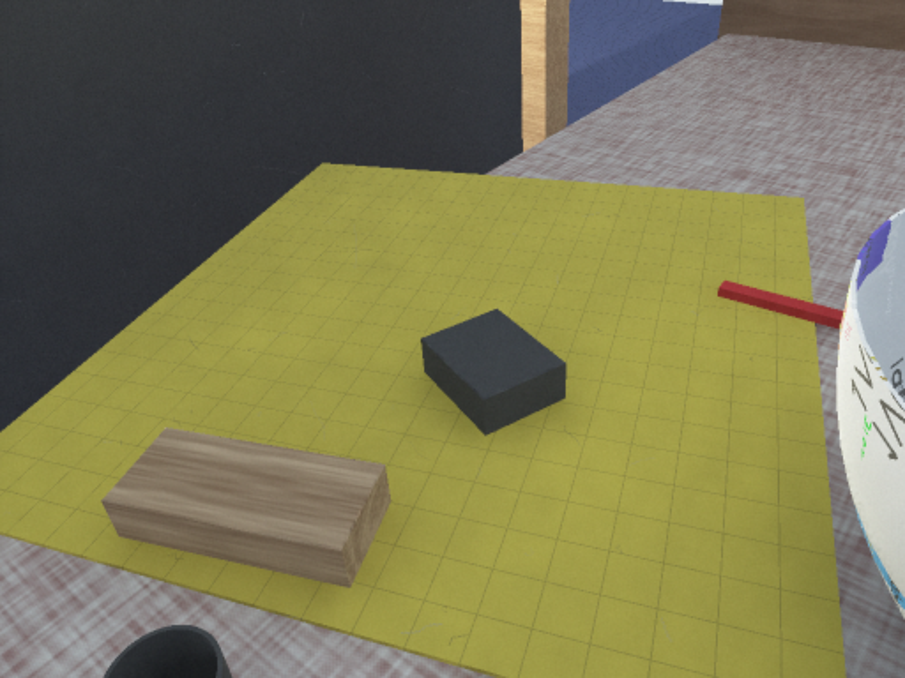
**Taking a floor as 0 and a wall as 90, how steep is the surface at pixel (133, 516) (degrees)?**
89°.

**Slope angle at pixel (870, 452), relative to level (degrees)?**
82°.

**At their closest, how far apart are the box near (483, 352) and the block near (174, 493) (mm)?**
58 mm.

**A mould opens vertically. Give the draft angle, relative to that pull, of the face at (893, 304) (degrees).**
15°.

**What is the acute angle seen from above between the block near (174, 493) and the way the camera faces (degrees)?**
71°.

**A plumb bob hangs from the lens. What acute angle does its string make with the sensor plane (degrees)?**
35°.

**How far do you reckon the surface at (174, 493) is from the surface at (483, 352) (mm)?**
159 mm.

